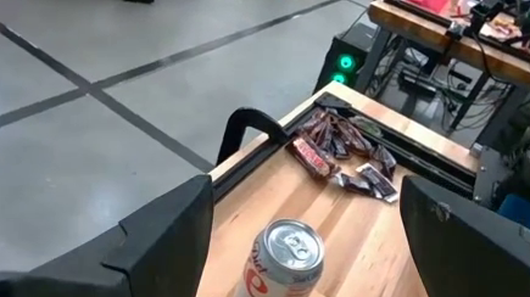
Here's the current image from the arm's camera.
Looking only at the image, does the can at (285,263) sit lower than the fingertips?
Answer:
Yes.
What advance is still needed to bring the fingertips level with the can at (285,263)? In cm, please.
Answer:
About 16.9 cm, forward only.
